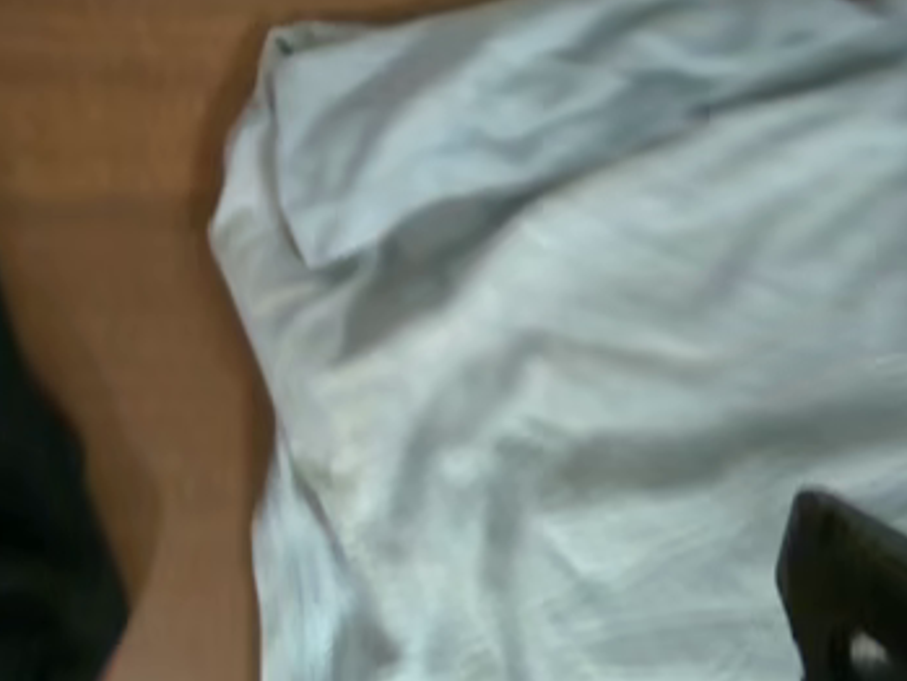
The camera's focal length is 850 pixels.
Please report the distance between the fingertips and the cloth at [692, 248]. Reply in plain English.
approx 251 millimeters

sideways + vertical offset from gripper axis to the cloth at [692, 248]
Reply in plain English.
Shift 117 millimeters to the right and 69 millimeters down.

